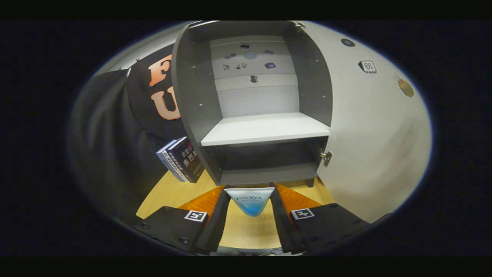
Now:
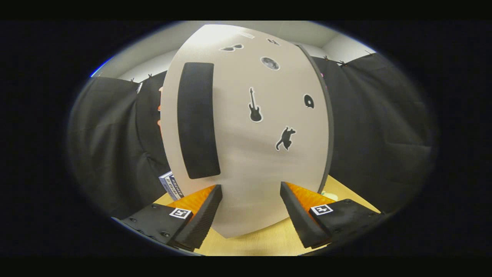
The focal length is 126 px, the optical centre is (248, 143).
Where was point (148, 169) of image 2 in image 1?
[149, 147]
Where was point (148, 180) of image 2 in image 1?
[150, 158]
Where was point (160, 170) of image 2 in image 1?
[160, 145]
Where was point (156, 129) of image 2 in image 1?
[151, 104]
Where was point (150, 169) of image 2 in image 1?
[151, 146]
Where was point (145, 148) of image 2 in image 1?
[143, 125]
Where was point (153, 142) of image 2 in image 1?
[150, 117]
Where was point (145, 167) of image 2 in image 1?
[146, 145]
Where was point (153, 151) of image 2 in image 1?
[152, 126]
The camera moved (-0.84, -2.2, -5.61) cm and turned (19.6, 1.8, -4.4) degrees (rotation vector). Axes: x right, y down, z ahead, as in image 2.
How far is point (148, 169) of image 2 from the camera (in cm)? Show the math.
Same point in image 1: (149, 147)
Lens distortion: too large to triangulate
Estimated depth ≈ 85.4 cm
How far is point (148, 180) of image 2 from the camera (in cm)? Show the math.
Same point in image 1: (150, 158)
Lens distortion: too large to triangulate
Estimated depth ≈ 82.9 cm
